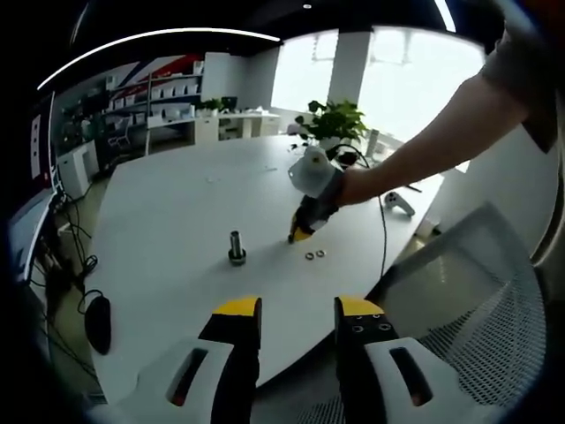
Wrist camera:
Q1. Please report the distance between the lens and the point at (306, 256). (Unit: centimetres) Leave out the unit.
A1. 38.0

Q2. What's the as-the-crow-flies distance from the point at (383, 90) to the point at (282, 156)? (Unit: centimetres) Leave out the unit.
A2. 226.2

Q3. So how far away from us is the point at (383, 90) in this picture? (Unit: centimetres) Leave out the unit.
A3. 200.1

Q4. Distance from camera to the point at (194, 117): does it exceed 500 centimetres? (Y/N)
A4. N

Q5. What distance separates the point at (146, 263) from the camera? (Unit: centimetres) Leave out the unit.
A5. 28.5

Q6. The point at (413, 123) to the point at (306, 256), how far? (Unit: centimetres) Leave out the unit.
A6. 255.6

Q7. Assess if the point at (183, 159) is at a larger distance from the camera than the point at (413, 123). (Y/N)
A7. N

